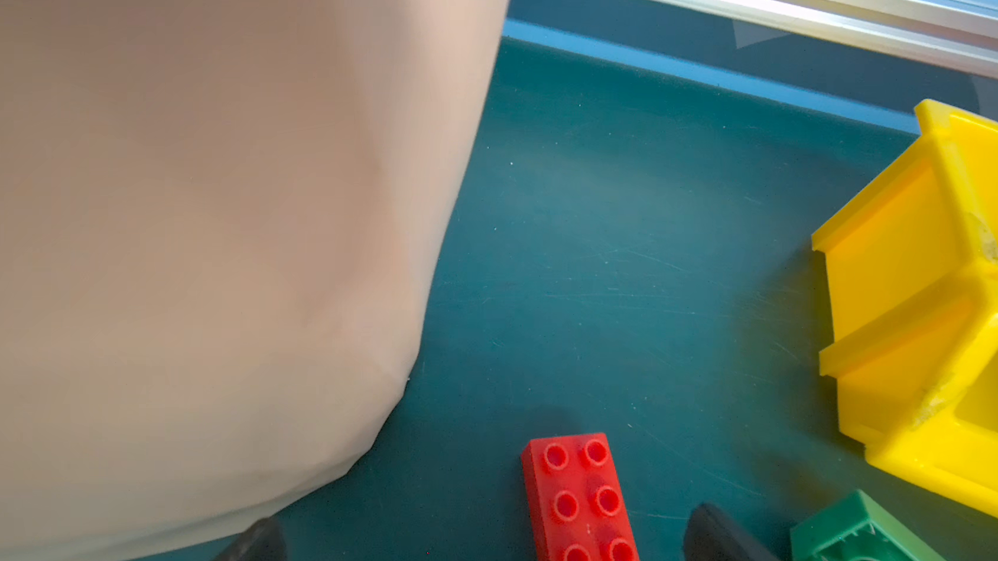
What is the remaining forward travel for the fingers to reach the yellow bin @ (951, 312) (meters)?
0.068
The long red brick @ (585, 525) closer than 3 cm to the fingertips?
No.
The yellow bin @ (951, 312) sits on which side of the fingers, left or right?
right
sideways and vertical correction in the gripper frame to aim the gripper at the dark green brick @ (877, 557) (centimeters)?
13.9 right, 5.1 down
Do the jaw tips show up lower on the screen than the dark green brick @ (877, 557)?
No.
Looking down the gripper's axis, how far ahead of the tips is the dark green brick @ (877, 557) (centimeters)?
2.0
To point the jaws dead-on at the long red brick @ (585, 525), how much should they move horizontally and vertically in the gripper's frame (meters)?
0.038 right, 0.045 down
